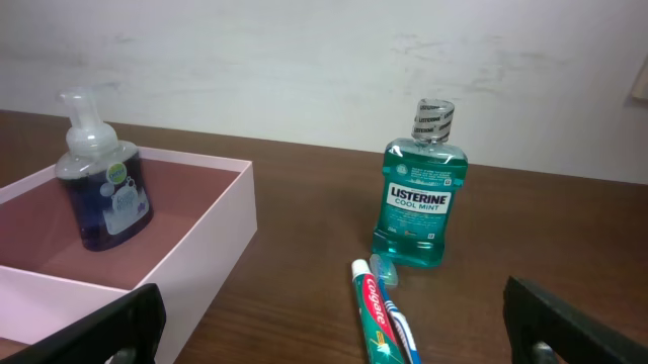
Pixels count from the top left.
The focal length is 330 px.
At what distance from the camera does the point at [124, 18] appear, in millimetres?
About 607 mm.
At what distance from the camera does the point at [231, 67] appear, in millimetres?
About 609 mm.
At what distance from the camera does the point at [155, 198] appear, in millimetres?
About 401 mm.
